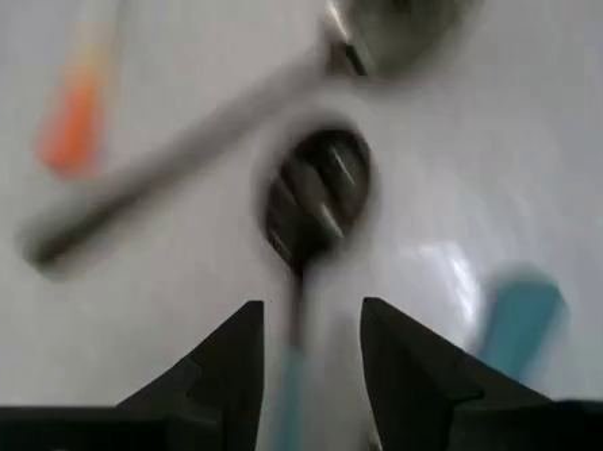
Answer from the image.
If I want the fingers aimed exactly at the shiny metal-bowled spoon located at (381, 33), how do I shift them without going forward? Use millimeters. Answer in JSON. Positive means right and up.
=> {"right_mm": 27, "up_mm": 71}
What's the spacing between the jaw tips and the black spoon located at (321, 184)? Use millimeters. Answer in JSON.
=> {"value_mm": 51}
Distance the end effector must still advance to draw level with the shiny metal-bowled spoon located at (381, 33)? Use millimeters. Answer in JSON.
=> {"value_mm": 64}
